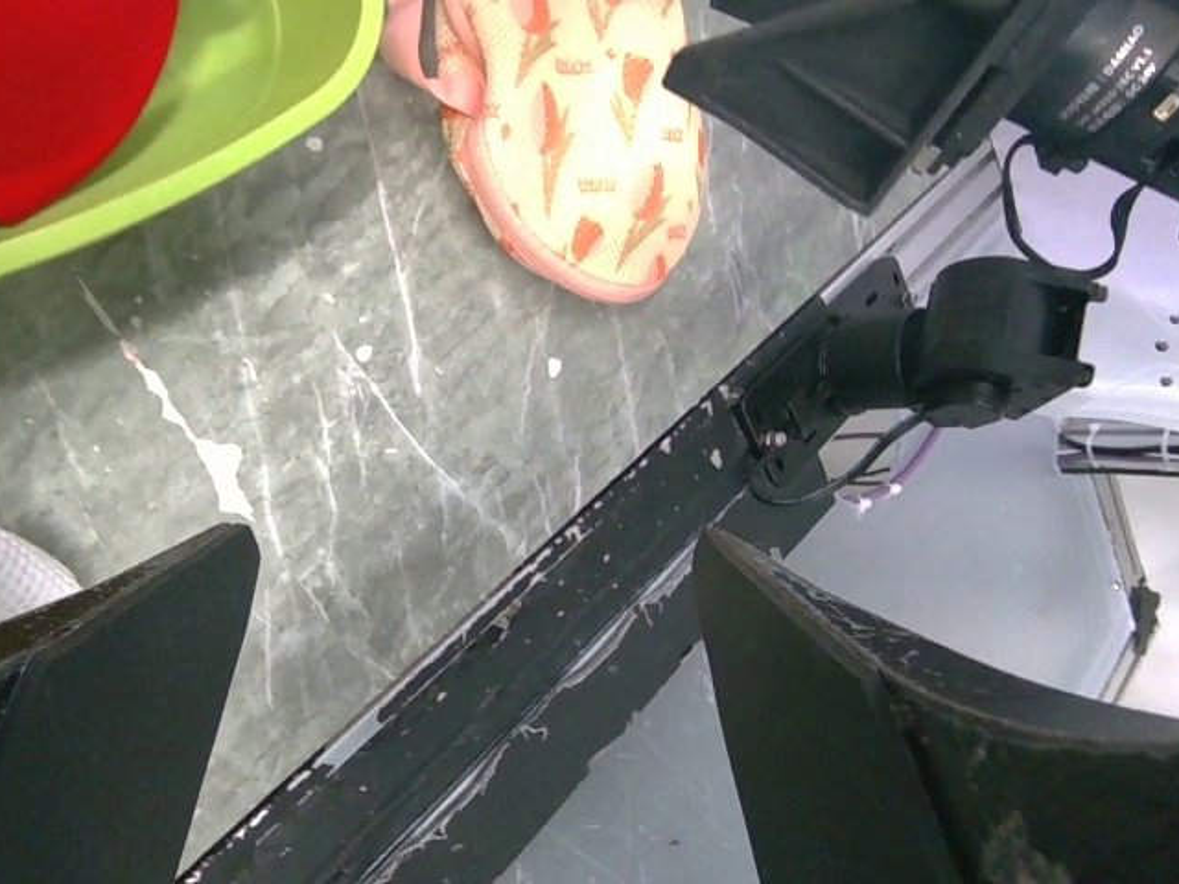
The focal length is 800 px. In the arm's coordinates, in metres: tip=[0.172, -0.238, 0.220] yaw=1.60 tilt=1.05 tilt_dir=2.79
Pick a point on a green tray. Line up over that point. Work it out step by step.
Green tray: pixel (269, 56)
Spot straight below the gripper: (209, 507)
Gap right in the image ≈ 0.014 m
Gap up in the image ≈ 0.186 m
Image right, in the arm's axes = (cos(yaw), sin(yaw)) = (cos(1.60), sin(1.60)) = (-0.029, 1.000)
Image up, in the arm's axes = (-sin(yaw), cos(yaw)) = (-1.000, -0.029)
Move = gap right × image right + gap up × image up = 0.014 × (-0.029, 1.000) + 0.186 × (-1.000, -0.029) = (-0.186, 0.009) m
New position = tip + move = (0.172, -0.238) + (-0.186, 0.009) = (-0.014, -0.229) m
Distance to move = √((-0.186)² + 0.009²) = 0.186 m
Already lined up (within 0.02 m)? 0.186 ≥ 0.02, so no
